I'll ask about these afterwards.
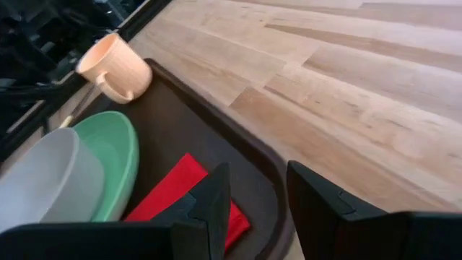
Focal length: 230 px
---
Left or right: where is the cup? left
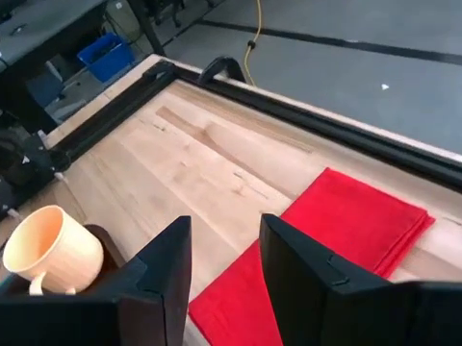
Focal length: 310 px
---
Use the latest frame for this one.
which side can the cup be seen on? left
